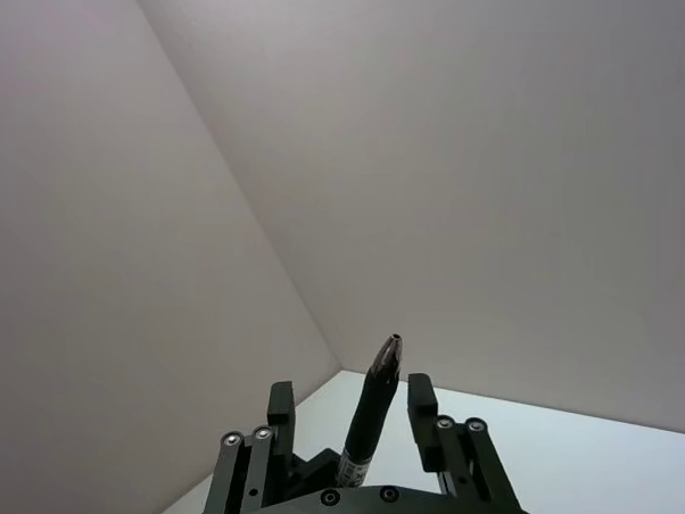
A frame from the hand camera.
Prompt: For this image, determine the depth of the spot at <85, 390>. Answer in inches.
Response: The camera is 30.3 inches from the spot at <85, 390>.

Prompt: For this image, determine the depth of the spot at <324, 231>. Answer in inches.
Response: The camera is 30.4 inches from the spot at <324, 231>.

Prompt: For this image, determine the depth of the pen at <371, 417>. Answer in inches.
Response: The camera is 6.6 inches from the pen at <371, 417>.

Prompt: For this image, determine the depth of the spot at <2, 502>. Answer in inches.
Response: The camera is 27.7 inches from the spot at <2, 502>.

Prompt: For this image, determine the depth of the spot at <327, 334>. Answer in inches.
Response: The camera is 39.6 inches from the spot at <327, 334>.

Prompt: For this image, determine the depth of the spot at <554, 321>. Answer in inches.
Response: The camera is 19.4 inches from the spot at <554, 321>.

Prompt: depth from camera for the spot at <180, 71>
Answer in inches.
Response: About 34.2 inches.

